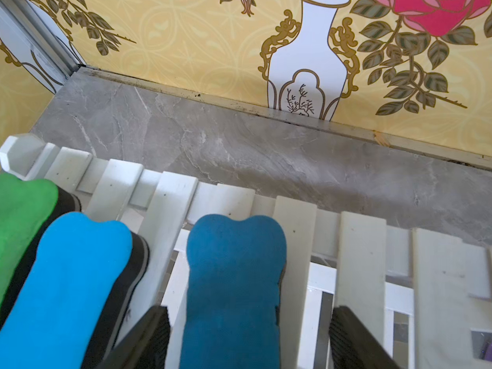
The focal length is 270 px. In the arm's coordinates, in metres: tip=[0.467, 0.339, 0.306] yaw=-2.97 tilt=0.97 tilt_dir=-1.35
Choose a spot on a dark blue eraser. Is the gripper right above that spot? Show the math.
Dark blue eraser: at (234, 279)
Going straight down, the gripper lands at: (245, 320)
Error right in the picture ≈ -0.004 m
Error up in the picture ≈ 0.013 m
Picture right, in the arm's axes = (cos(yaw), sin(yaw)) = (cos(-2.97), sin(-2.97)) = (-0.985, -0.171)
Picture up, in the arm's axes = (-sin(yaw), cos(yaw)) = (0.171, -0.985)
Move = error right · picture right + error up · picture up = -0.004 · (-0.985, -0.171) + 0.013 · (0.171, -0.985) = (0.006, -0.012) m
Goal = tip + move = (0.467, 0.339) + (0.006, -0.012) = (0.473, 0.327) m
Length of the move = √(0.006² + (-0.012)²) = 0.013 m
Lined up (within 0.02 m)? 0.013 < 0.02, so yes
